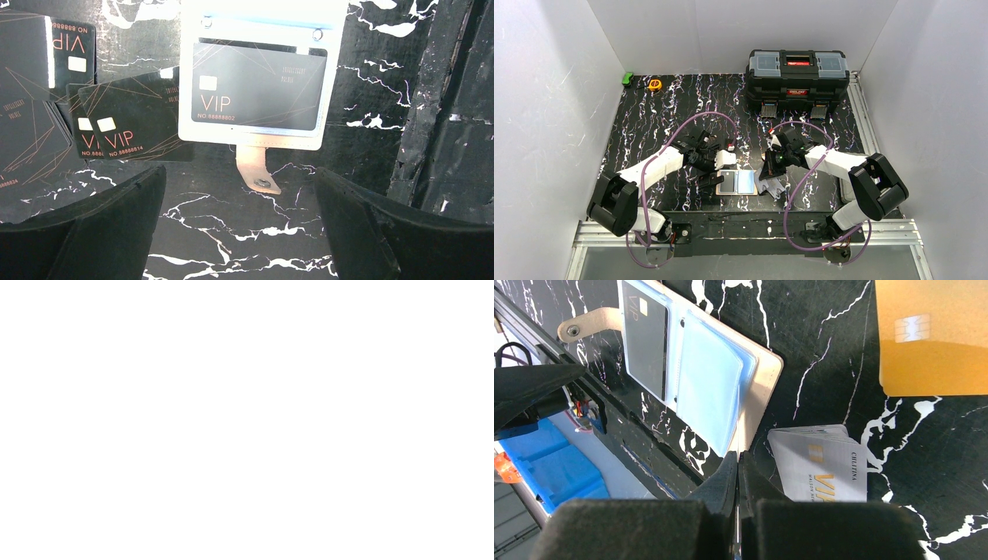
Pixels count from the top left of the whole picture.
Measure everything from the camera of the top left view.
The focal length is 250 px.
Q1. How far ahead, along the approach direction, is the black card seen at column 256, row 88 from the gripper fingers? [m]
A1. 0.052

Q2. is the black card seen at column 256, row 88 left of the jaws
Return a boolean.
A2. False

